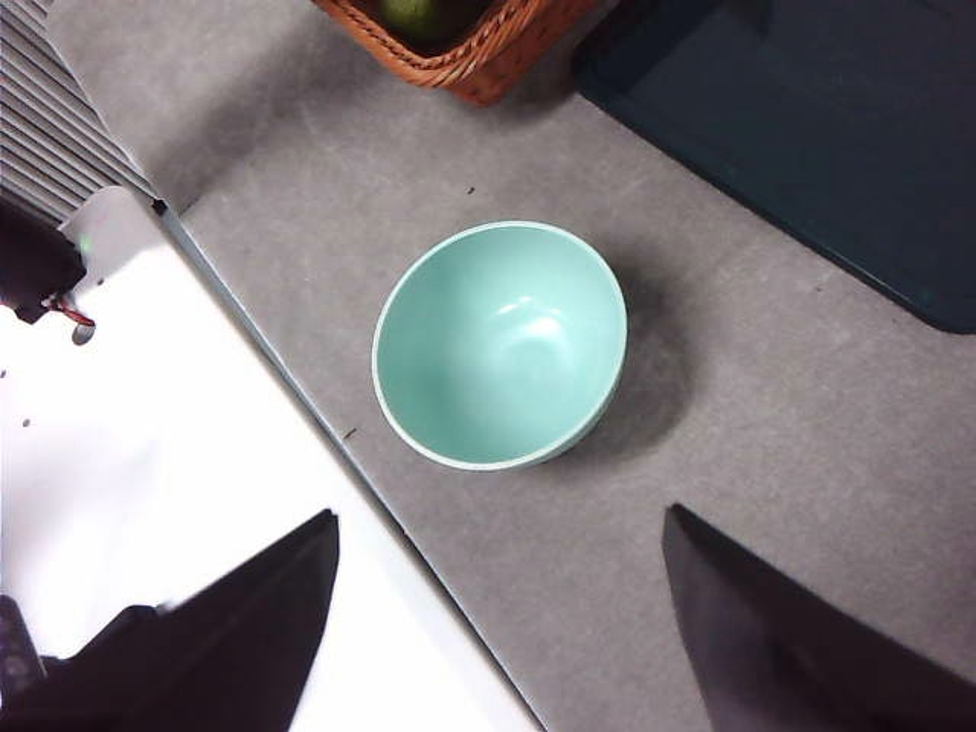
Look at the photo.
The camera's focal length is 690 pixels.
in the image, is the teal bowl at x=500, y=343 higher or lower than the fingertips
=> higher
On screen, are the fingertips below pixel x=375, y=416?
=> yes
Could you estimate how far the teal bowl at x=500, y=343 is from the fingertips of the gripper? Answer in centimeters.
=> about 24.1cm
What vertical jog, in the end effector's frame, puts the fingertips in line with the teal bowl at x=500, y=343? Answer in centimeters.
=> 4.9cm down
